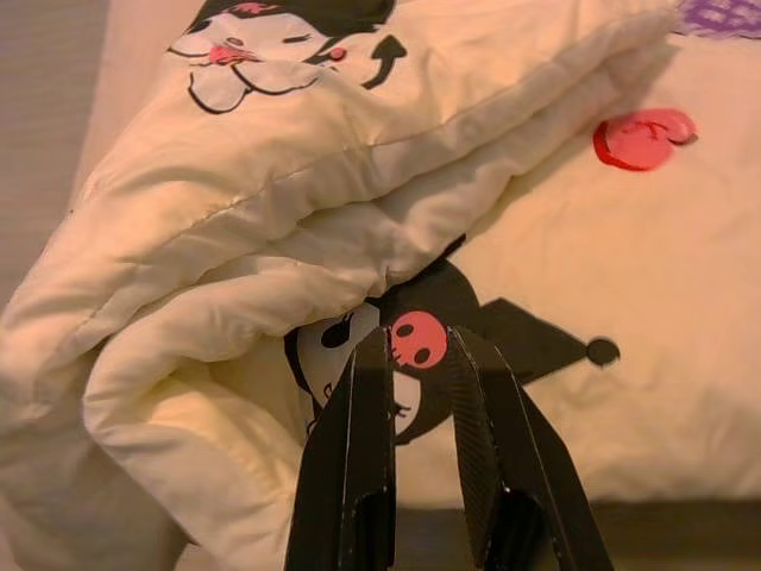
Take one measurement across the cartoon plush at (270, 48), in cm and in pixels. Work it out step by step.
Real size ≈ 13.3 cm
Edge pixels: (189, 62), (377, 31)
Apparent size = √((377 − 189)² + (62 − 31)²) = 191 px
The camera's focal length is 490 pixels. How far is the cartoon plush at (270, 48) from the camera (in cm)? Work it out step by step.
Depth = focal length × real size / apparent size = 490 × 13.3 / 191 = 34.1 cm
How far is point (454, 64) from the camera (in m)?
0.32
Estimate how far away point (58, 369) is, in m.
0.21
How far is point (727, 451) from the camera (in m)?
0.28
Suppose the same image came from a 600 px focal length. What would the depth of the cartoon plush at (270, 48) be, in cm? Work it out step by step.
Depth = focal length × real size / apparent size = 600 × 13.3 / 191 = 41.8 cm
